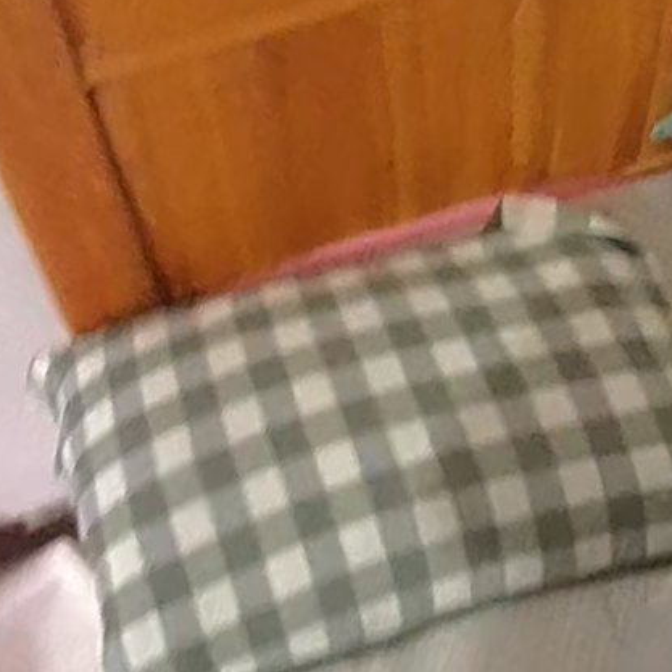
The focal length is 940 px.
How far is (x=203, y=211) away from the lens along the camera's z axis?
1.088 m

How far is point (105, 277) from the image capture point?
109.4cm

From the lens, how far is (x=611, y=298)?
99.0cm

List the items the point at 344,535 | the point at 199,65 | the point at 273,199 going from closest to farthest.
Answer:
the point at 344,535 → the point at 199,65 → the point at 273,199

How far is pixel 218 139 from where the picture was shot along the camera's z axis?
3.400ft

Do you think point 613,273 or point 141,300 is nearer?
point 613,273

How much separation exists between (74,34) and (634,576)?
2.441 ft

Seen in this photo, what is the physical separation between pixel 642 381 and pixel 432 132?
1.294 feet

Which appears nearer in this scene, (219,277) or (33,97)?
(33,97)

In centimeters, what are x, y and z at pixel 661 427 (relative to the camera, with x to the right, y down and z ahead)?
(31.8, 9.0, 91.7)

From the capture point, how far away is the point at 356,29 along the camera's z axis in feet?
3.325

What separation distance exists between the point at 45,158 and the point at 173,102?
0.464 feet

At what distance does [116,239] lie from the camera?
3.502 ft

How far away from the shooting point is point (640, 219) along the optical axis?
46.66 inches

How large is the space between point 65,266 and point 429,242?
1.356 ft

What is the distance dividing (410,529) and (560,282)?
31.7cm

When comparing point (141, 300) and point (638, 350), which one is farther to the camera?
point (141, 300)

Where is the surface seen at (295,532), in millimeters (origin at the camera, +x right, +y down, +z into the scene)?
(-37, 182, 875)

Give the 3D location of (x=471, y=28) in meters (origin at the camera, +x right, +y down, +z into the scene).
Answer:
(0.153, -0.349, 1.069)

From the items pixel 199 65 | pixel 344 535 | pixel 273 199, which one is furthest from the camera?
pixel 273 199

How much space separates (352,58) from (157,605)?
601 mm

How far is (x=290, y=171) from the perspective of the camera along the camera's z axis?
109.3cm

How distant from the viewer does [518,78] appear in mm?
1127
